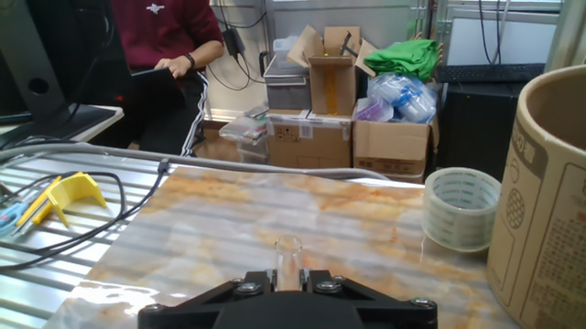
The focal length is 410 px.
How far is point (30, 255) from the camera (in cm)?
55.5
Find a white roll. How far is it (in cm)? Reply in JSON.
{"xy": [462, 190], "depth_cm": 55.6}
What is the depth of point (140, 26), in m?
1.55
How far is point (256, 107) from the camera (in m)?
2.28
